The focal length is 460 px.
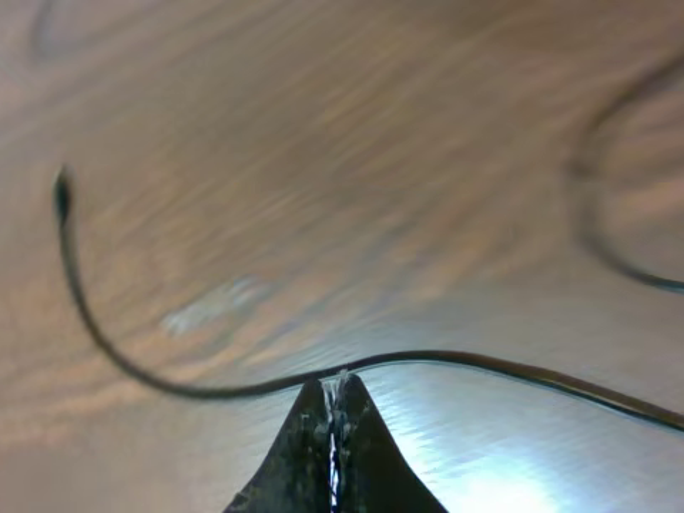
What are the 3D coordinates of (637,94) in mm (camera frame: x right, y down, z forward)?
(147, -80, 234)

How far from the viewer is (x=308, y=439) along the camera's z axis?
0.071m

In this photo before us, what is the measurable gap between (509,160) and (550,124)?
2.7 cm

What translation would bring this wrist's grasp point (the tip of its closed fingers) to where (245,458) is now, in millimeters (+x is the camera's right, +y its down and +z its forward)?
(-61, 102, 215)

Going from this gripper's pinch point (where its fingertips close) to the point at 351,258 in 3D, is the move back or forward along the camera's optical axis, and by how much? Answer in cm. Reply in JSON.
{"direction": "forward", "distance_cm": 18.2}

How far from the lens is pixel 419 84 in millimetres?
256

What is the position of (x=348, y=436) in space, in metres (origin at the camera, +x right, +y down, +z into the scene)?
(0.001, 0.028, 0.073)

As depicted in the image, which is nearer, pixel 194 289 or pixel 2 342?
pixel 194 289

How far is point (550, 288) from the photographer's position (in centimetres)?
25.4

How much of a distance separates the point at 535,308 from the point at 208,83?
0.768 feet

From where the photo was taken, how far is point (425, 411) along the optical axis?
0.910 feet

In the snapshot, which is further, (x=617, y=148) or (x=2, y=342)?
(x=2, y=342)

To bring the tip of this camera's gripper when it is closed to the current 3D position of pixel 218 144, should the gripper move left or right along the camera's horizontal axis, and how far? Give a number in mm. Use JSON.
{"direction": "left", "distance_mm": 73}

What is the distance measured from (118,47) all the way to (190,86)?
59 millimetres

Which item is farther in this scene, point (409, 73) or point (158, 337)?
point (158, 337)

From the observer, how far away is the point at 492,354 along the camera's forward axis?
0.265 m

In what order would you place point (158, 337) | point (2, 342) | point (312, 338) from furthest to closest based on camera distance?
point (2, 342) → point (158, 337) → point (312, 338)

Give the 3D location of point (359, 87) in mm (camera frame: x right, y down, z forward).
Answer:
(10, -96, 263)

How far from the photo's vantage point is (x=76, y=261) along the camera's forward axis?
32.2 centimetres

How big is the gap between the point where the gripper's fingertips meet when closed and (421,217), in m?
0.186

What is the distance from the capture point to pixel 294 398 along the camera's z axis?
296mm

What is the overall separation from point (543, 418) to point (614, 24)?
0.684 feet

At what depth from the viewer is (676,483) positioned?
0.252 metres

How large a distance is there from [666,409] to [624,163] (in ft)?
0.430

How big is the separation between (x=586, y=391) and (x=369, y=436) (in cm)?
22.8

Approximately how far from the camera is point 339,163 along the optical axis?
271mm

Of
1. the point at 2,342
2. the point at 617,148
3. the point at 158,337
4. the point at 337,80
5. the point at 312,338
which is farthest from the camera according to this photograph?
the point at 2,342
